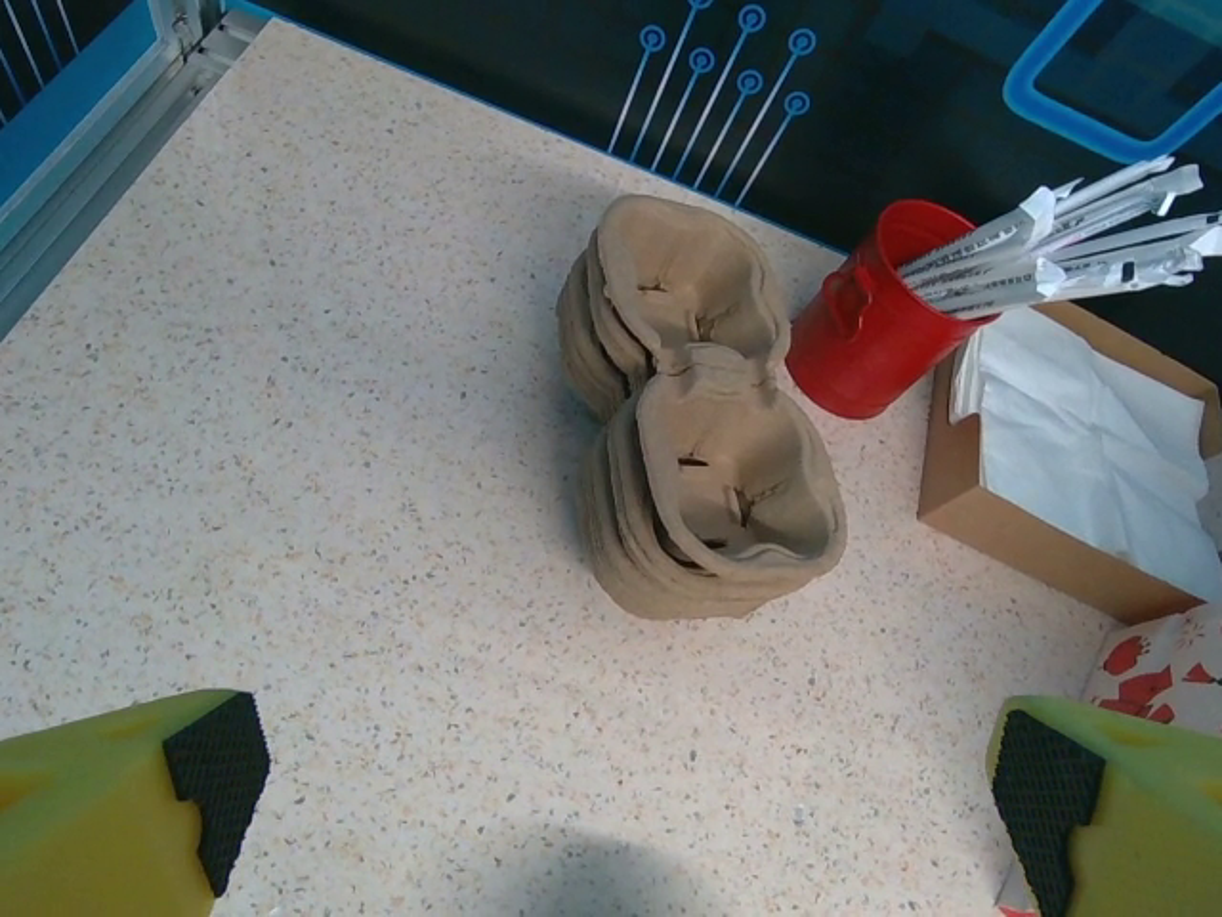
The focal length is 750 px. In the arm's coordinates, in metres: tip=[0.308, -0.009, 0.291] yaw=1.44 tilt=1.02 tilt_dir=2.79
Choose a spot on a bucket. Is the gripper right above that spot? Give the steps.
Bucket: pixel (867, 335)
Where the gripper would land: (410, 829)
Offset right in the picture ≈ 0.226 m
Offset up in the picture ≈ 0.272 m
Picture right, in the arm's axes = (cos(yaw), sin(yaw)) = (cos(1.44), sin(1.44)) = (0.130, 0.991)
Picture up, in the arm's axes = (-sin(yaw), cos(yaw)) = (-0.991, 0.130)
Move = offset right · picture right + offset up · picture up = 0.226 · (0.130, 0.991) + 0.272 · (-0.991, 0.130) = (-0.240, 0.259) m
New position = tip + move = (0.308, -0.009) + (-0.240, 0.259) = (0.068, 0.250) m
Distance to move = √((-0.240)² + 0.259²) = 0.353 m
Lined up (within 0.02 m)? 0.353 ≥ 0.02, so no
